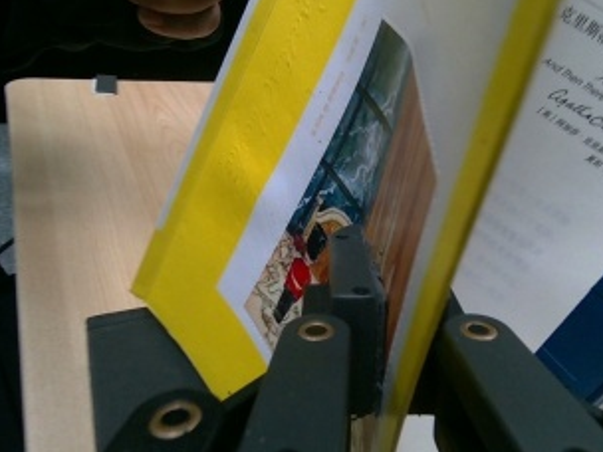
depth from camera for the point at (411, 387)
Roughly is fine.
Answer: About 7 cm
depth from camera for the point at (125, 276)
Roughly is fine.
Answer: About 28 cm
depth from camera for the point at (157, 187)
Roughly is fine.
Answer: About 36 cm
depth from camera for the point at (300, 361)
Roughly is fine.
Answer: About 6 cm
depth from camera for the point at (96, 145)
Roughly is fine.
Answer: About 39 cm
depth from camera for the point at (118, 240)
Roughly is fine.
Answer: About 30 cm
